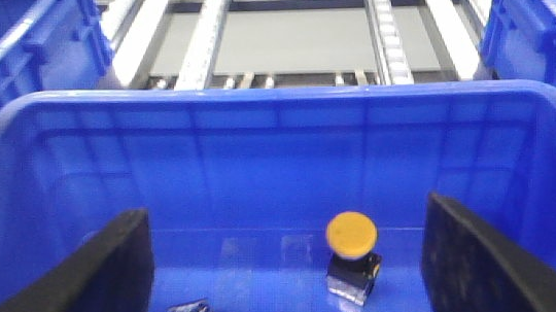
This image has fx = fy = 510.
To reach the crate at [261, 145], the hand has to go left.
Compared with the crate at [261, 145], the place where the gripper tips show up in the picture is lower.
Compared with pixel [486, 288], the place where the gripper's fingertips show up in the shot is higher.
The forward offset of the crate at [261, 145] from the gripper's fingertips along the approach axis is 28.3 centimetres.
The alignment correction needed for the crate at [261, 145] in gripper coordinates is 1.8 centimetres to the left and 11.1 centimetres down.
